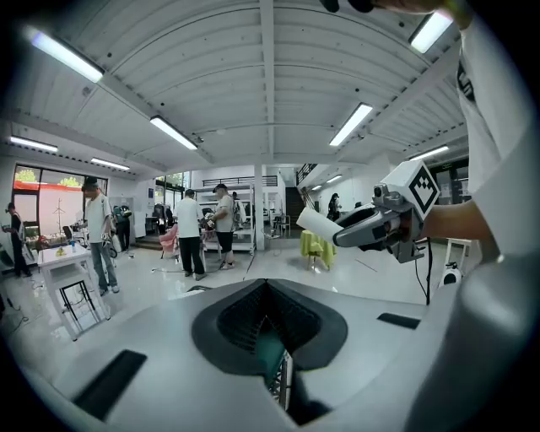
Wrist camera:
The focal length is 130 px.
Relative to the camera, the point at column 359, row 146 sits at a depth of 9 feet.
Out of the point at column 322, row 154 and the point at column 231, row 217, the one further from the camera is the point at column 322, row 154.
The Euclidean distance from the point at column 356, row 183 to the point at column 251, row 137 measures 13 feet.
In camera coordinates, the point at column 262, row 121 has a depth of 7 feet.
